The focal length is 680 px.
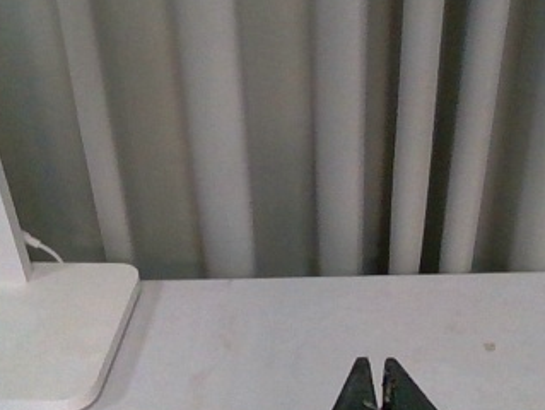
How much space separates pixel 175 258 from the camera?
26.03 inches

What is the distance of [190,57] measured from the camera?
539 millimetres

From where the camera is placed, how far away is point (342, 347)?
0.512m

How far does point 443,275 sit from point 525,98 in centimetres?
16.7

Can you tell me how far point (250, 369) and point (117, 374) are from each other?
0.315ft

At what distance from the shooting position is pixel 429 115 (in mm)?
543

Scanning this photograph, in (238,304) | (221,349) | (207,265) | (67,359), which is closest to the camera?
(67,359)

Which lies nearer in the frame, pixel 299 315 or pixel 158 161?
pixel 299 315

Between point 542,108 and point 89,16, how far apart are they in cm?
35.7

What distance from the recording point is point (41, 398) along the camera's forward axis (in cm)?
44.5

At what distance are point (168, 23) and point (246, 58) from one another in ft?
0.220

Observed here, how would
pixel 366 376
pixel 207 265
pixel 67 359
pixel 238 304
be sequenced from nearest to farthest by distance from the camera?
pixel 366 376 → pixel 67 359 → pixel 238 304 → pixel 207 265

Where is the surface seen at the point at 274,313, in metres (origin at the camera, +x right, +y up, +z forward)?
(0.002, -0.089, 0.554)

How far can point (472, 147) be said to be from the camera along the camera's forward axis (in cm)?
55.5

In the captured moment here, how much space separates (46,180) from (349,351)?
31.6 cm

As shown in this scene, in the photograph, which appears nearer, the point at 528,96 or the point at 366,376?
the point at 366,376

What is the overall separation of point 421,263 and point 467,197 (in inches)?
3.51

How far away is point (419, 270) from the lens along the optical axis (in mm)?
629

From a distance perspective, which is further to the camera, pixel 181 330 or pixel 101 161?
pixel 101 161

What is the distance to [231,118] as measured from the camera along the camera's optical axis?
0.557 metres

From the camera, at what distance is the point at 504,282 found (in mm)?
582

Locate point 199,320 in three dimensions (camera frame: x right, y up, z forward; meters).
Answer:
(-0.059, -0.093, 0.550)

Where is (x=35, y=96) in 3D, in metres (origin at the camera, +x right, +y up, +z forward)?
(-0.200, 0.092, 0.586)
